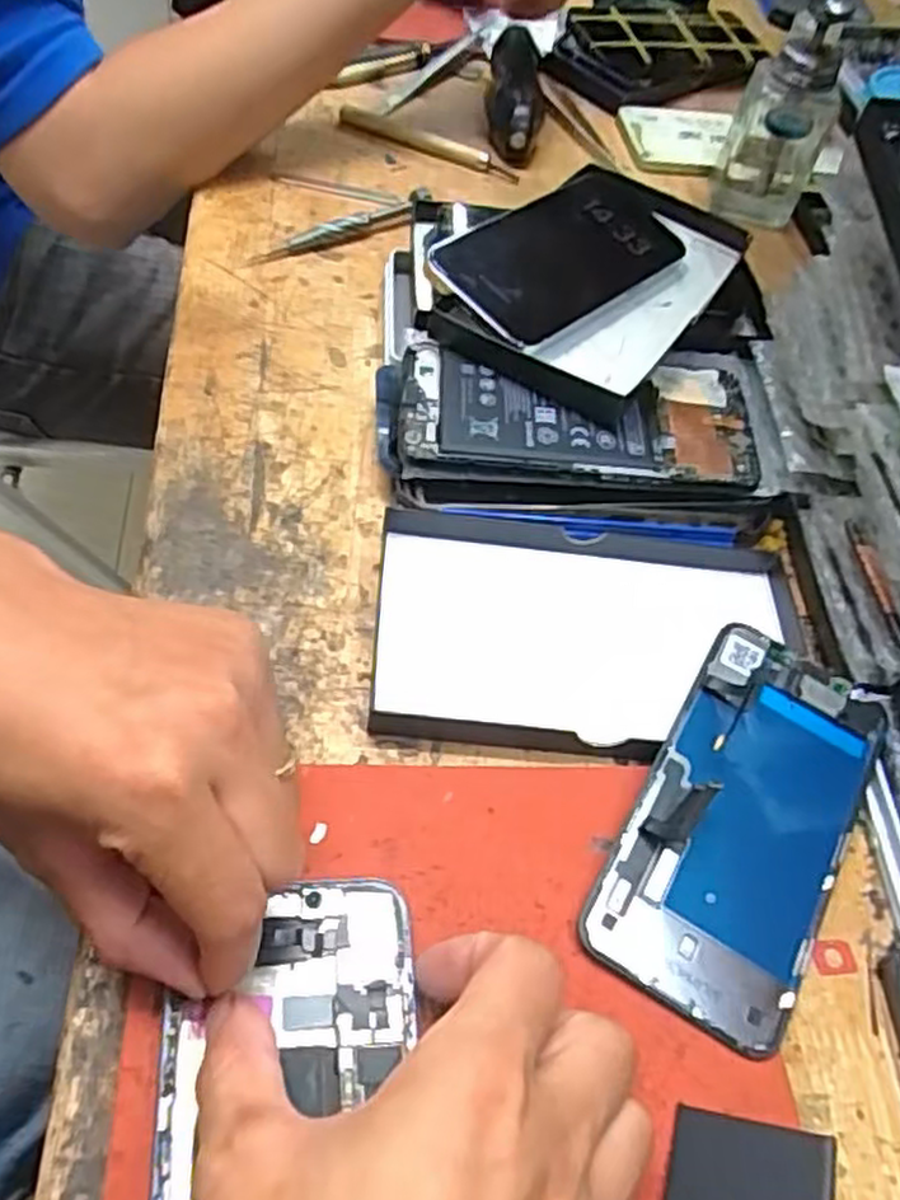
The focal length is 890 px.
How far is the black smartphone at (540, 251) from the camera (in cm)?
45.1
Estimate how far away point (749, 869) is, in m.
0.306
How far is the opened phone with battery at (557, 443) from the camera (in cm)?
41.1
